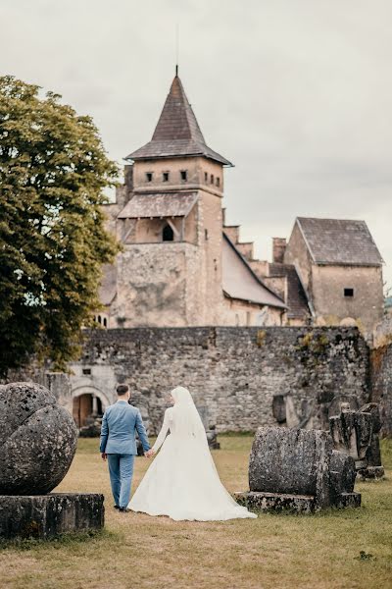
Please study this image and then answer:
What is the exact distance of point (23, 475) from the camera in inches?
448

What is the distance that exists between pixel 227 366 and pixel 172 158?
31102mm

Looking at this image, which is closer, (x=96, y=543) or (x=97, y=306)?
(x=96, y=543)

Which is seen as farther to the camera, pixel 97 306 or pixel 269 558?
pixel 97 306

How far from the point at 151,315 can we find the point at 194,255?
4.37 metres

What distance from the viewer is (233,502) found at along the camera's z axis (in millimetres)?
14430

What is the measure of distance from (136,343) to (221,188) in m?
32.2

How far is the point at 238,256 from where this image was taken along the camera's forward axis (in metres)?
77.2

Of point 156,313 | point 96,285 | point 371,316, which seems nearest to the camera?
point 96,285

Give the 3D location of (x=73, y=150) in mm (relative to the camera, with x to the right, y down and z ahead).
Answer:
(-3404, -3974, 34125)

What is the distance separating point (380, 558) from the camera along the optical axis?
10719 millimetres

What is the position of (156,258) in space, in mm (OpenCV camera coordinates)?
(-2113, -1904, 65625)

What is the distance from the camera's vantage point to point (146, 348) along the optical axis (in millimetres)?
40281

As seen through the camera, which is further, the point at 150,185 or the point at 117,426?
the point at 150,185

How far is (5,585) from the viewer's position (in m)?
9.33

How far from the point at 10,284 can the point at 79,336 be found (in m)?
4.74

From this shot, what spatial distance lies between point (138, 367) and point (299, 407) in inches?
226

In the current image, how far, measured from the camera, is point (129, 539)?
11797 millimetres

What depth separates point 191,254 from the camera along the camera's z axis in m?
66.3

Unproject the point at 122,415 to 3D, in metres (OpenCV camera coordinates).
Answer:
(-0.88, 1.43, 14.59)

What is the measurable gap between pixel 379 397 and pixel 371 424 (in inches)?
651

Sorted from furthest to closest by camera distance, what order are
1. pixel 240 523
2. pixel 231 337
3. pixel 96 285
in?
pixel 231 337, pixel 96 285, pixel 240 523

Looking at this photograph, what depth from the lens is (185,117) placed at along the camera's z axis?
71000 mm
